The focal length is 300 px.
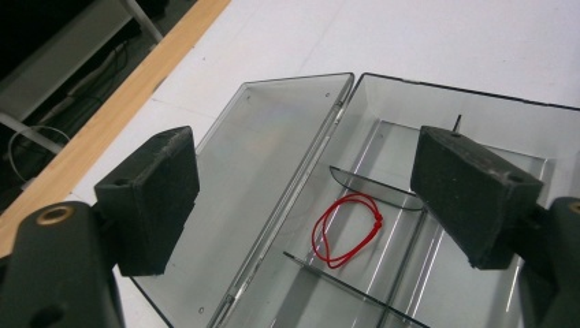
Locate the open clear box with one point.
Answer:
(508,122)

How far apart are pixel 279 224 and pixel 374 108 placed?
111mm

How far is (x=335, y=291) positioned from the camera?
0.17 m

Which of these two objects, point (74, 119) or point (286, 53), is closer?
point (286, 53)

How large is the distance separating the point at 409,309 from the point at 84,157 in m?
0.35

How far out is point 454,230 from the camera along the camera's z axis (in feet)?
0.28

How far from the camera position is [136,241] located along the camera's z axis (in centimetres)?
7.3

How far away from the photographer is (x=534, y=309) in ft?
0.20

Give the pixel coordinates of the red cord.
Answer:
(346, 228)

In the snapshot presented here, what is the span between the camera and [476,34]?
0.24 m

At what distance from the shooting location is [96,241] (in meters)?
0.06

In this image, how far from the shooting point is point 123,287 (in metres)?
0.21

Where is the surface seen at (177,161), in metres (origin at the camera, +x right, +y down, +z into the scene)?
(-0.034, 0.000, 0.091)

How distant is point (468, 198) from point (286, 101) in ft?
0.64

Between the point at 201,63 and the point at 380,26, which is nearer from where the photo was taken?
the point at 380,26

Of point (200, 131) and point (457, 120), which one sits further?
point (200, 131)

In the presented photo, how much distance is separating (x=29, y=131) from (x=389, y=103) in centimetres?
157.5

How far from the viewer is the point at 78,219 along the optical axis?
6.6 cm

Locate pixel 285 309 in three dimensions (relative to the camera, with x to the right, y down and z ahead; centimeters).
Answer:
(-0.2, 8.7, 17.5)
